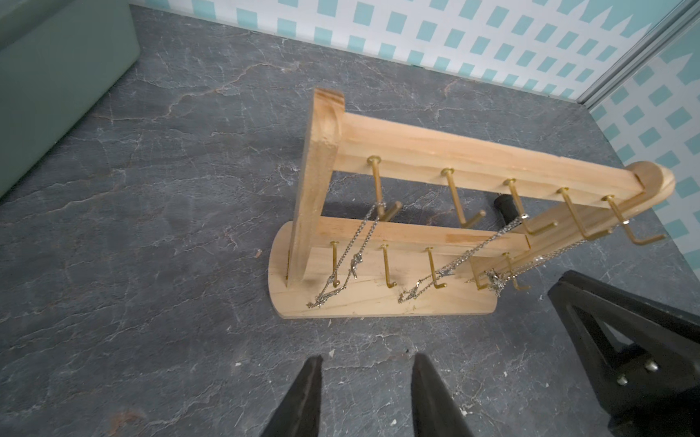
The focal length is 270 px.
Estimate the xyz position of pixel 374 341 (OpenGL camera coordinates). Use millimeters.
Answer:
(24, -109, -259)

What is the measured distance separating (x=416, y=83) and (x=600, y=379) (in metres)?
0.44

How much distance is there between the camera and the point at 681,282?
16.68 inches

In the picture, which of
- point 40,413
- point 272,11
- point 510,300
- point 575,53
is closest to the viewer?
point 40,413

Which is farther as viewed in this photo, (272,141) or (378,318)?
(272,141)

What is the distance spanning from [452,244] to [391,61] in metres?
0.38

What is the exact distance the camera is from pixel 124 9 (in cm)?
28.4

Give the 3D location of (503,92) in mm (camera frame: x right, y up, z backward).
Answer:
(313, 240, -543)

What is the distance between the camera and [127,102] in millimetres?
304

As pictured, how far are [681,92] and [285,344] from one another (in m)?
0.84

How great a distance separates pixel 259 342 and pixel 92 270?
142 millimetres

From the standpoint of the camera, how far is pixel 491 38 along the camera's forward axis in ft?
1.70

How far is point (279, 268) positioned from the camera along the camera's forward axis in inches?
10.29

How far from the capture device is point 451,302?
286 mm

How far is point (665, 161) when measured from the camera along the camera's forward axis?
53.2 centimetres

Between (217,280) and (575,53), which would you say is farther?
(575,53)

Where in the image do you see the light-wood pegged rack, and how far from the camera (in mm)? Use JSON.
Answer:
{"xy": [437, 153], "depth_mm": 134}

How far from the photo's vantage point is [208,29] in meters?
0.39
